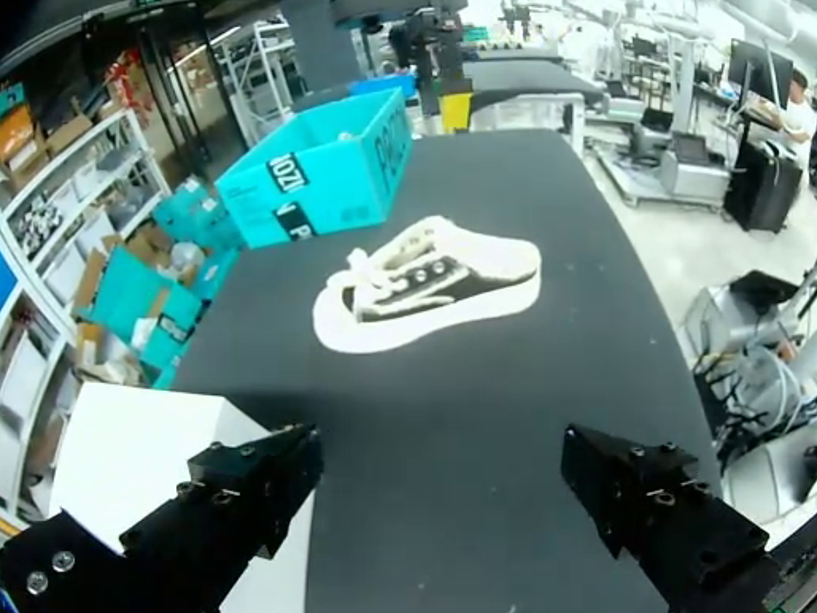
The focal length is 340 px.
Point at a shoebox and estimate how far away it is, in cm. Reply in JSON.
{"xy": [326, 170], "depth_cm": 45.3}
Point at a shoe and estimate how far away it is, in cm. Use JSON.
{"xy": [439, 277], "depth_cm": 31.4}
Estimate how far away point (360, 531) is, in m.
0.242
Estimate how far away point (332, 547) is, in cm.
23.2
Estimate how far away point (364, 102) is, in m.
0.692
